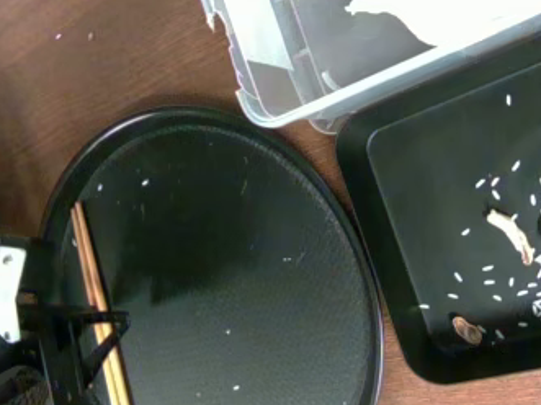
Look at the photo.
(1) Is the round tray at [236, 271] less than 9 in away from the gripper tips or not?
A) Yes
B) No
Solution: B
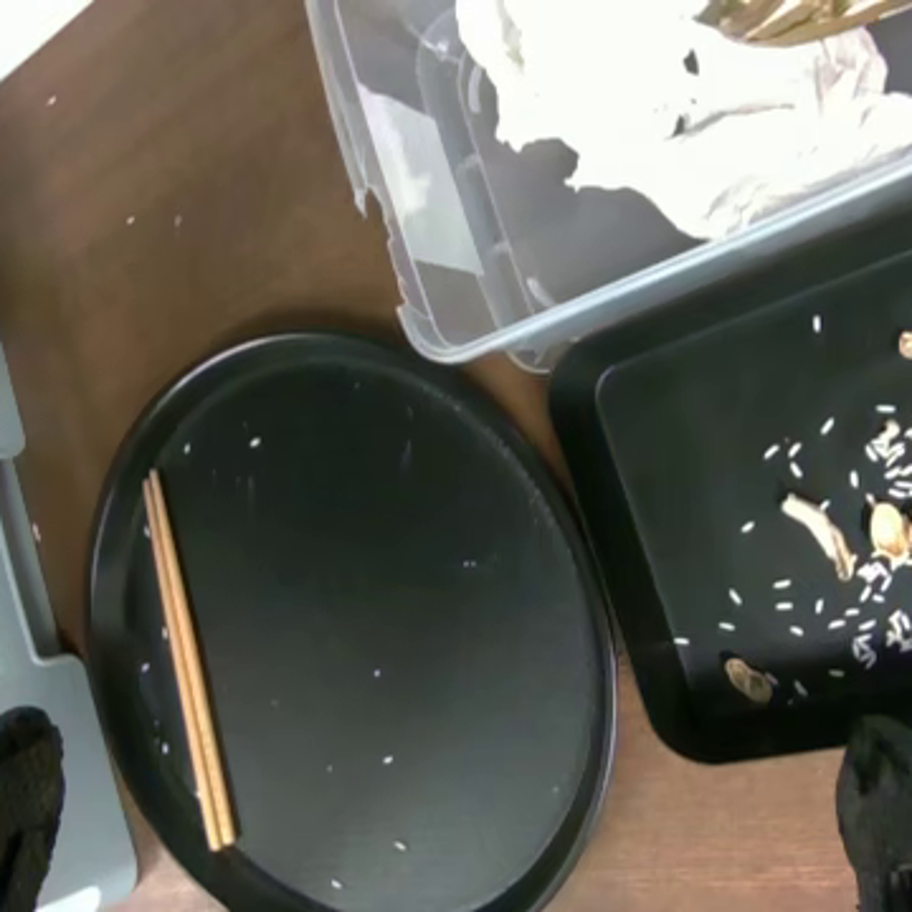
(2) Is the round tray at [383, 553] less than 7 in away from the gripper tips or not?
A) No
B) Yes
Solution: A
